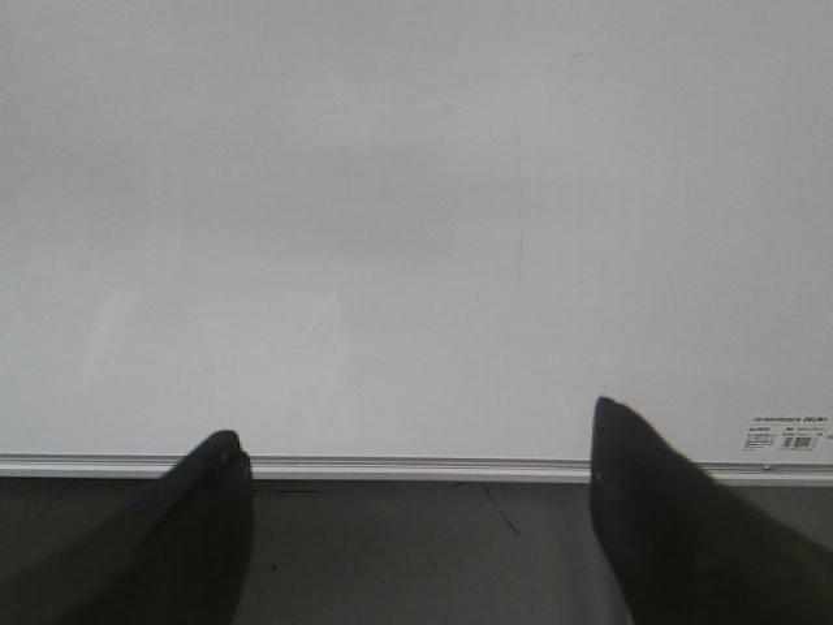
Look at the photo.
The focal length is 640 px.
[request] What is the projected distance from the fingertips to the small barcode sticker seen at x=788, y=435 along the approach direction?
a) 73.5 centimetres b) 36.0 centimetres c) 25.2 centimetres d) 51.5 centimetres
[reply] c)
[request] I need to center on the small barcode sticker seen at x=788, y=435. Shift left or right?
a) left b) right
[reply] b)
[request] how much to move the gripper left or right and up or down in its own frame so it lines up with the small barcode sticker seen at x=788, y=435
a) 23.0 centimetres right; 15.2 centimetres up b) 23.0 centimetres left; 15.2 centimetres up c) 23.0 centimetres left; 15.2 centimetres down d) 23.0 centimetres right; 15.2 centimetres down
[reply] d)
